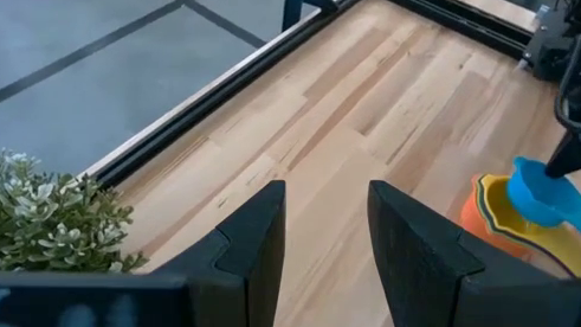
Please say if the small potted green plant at (12, 211) is on the left or right of the tool.
Left.
How much distance separates the camera from the small potted green plant at (12, 211), in millimeters?
199mm.
What is the up/down distance the TCP must travel in the tool frame to align with the small potted green plant at (12, 211), in millimeters?
51mm down.
